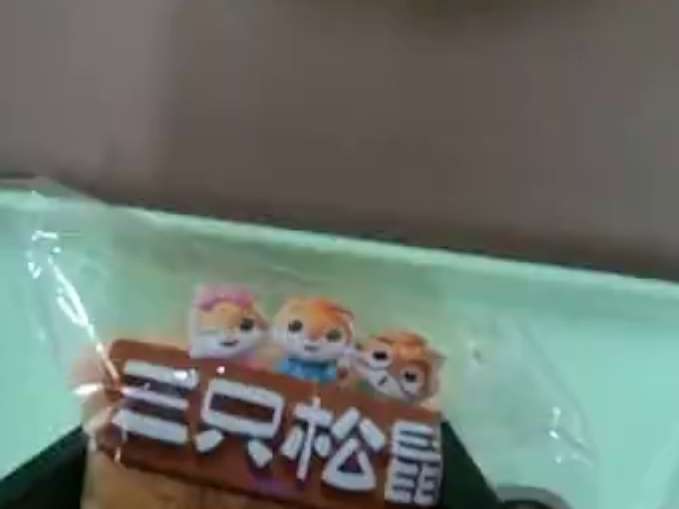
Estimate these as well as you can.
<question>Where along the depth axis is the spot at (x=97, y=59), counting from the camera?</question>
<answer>About 6.5 inches</answer>
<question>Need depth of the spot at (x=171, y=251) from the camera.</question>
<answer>About 6.7 inches</answer>
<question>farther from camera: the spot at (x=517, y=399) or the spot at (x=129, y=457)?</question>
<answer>The spot at (x=517, y=399)</answer>
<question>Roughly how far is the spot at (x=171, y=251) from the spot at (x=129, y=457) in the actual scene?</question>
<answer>About 2.0 inches</answer>
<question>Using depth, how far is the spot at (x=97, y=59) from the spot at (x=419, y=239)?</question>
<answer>About 3.2 inches</answer>
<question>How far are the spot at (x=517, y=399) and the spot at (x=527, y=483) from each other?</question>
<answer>About 0.8 inches</answer>
